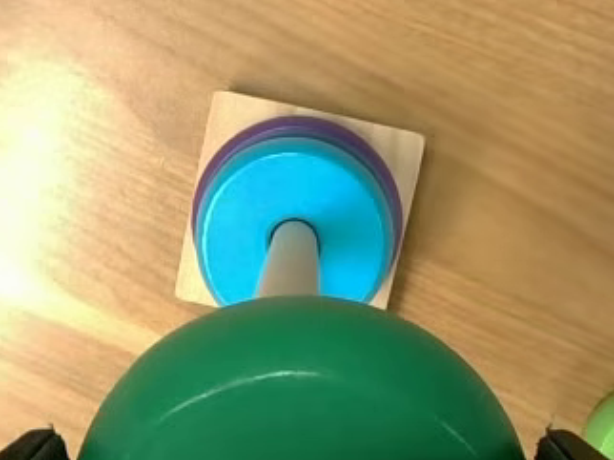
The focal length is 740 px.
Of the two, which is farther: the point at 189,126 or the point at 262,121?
the point at 189,126

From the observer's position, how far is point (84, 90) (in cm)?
29.9

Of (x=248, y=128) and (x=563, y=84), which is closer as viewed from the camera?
(x=248, y=128)

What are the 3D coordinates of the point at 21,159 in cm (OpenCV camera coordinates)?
(-11.8, -2.9, 30.4)

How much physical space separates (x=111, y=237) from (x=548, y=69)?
0.630 ft

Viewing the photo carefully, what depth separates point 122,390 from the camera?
90 mm

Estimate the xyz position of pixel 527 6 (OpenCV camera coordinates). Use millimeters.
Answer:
(88, -89, 292)

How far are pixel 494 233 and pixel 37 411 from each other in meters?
0.211

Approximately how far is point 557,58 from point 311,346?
248 millimetres

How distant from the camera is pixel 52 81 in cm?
29.9

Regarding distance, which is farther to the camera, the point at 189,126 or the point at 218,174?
the point at 189,126

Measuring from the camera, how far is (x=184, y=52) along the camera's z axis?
29.6 cm

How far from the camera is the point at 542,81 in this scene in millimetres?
298

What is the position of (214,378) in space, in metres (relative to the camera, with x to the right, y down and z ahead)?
(-0.010, 0.016, 0.083)

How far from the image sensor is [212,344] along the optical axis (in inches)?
3.44

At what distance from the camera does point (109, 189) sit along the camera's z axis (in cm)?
30.6

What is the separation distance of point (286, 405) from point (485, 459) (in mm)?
23

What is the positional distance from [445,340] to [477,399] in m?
0.234

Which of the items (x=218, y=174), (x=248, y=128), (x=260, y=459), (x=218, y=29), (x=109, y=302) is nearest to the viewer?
(x=260, y=459)

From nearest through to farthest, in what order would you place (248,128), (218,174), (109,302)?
(218,174) < (248,128) < (109,302)

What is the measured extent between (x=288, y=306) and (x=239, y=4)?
225 mm

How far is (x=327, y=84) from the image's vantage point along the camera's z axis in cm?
29.8

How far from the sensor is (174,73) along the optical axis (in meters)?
0.298
